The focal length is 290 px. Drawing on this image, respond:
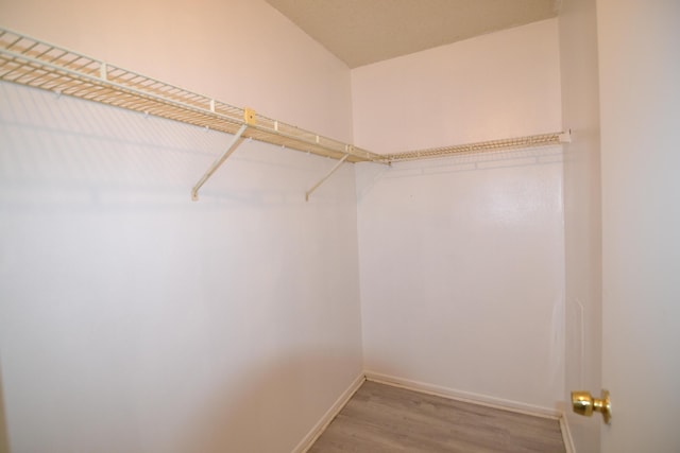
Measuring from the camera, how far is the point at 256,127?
110 centimetres

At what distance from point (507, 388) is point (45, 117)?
2.95 metres

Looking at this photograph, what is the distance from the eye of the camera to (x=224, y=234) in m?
1.39

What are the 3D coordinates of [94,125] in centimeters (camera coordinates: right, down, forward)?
(-79, -32, 93)

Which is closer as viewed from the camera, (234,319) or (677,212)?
(677,212)

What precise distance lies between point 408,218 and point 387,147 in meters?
0.64

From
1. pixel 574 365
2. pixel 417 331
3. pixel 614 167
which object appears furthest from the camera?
pixel 417 331

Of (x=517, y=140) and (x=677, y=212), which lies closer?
(x=677, y=212)

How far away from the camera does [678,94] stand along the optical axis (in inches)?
20.0

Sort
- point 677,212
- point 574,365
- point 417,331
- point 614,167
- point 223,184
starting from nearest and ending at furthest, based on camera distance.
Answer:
point 677,212 < point 614,167 < point 223,184 < point 574,365 < point 417,331

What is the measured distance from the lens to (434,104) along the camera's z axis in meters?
2.32

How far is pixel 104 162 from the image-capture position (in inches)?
37.5

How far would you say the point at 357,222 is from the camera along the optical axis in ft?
8.70

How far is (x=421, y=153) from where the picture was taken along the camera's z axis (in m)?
2.16

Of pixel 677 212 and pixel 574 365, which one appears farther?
pixel 574 365

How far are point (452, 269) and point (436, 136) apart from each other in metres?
1.08

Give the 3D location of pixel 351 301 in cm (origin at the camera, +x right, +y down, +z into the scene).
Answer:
(10, 65, 250)

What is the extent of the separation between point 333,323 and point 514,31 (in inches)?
98.8

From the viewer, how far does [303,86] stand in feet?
6.55

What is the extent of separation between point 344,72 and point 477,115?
3.82 feet

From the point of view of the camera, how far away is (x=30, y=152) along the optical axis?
2.62ft

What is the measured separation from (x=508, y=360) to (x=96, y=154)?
8.88ft

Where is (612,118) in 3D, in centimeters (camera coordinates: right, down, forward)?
(62, -25, 66)
